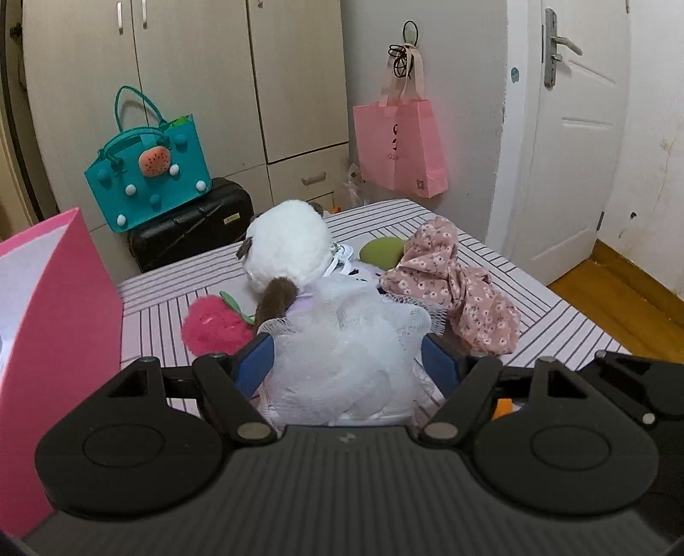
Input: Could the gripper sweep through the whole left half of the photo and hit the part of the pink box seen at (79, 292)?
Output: yes
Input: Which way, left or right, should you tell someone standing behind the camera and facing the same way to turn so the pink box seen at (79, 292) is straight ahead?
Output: left
